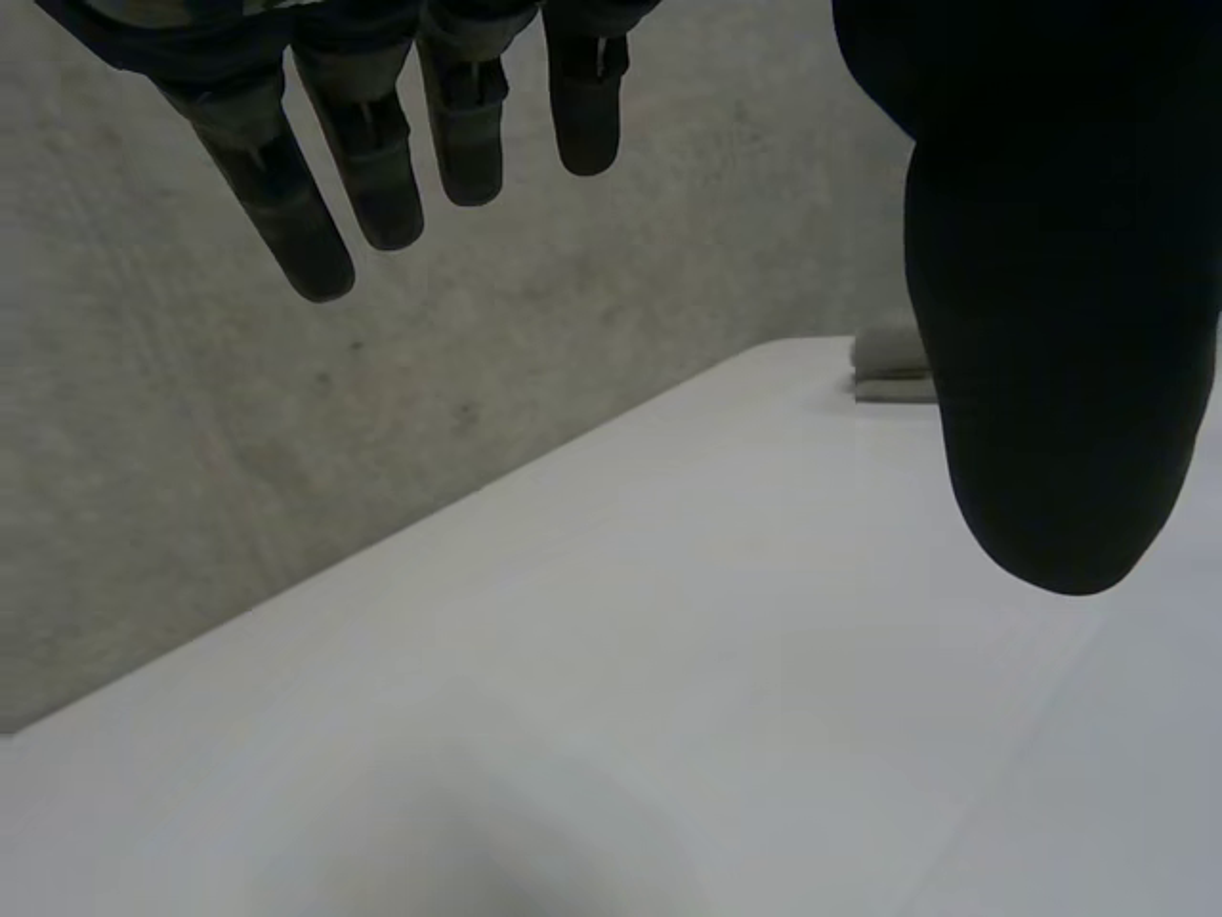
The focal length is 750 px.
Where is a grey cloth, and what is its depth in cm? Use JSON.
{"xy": [890, 360], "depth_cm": 62.1}
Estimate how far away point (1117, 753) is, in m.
0.253
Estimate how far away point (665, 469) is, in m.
0.636
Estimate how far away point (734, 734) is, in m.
0.313
